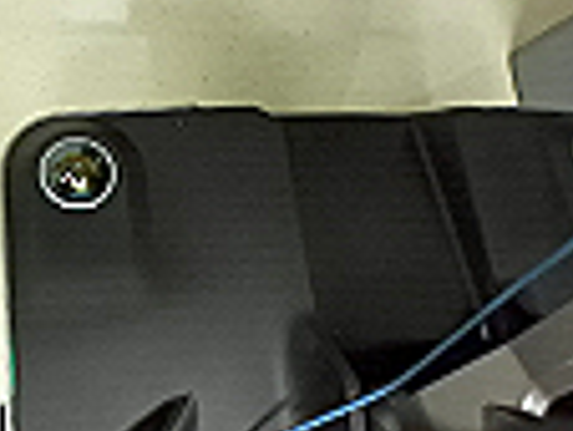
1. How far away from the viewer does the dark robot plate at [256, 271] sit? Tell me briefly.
Approximately 36.4 cm.
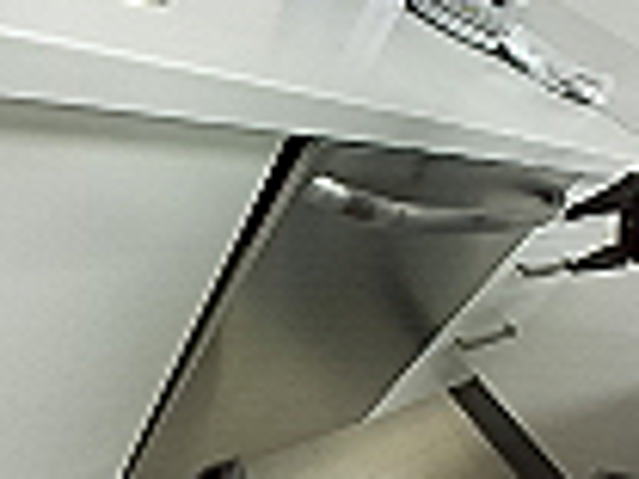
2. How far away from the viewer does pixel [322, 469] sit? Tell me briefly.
Approximately 128.4 cm.
